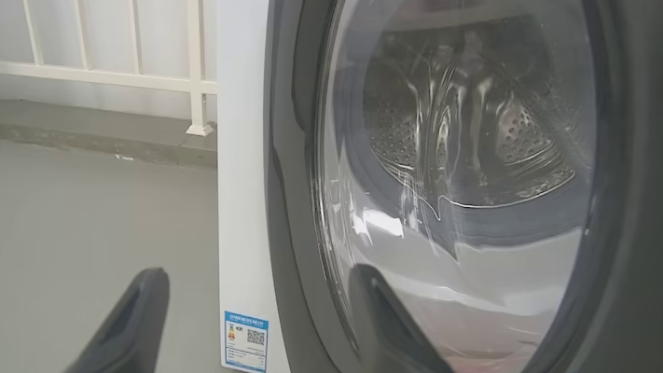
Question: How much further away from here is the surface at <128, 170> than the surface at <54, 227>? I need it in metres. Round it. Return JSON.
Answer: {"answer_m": 0.3}

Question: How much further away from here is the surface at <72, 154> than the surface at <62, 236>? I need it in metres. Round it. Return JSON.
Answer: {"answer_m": 0.3}

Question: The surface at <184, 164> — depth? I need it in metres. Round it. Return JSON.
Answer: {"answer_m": 1.3}

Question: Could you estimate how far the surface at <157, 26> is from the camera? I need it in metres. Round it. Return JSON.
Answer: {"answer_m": 1.2}

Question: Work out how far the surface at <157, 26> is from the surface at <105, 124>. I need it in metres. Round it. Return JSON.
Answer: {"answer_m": 0.3}

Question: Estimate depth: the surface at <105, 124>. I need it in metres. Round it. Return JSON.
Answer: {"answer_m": 1.3}

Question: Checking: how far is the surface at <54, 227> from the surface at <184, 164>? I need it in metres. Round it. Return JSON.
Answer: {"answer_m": 0.4}

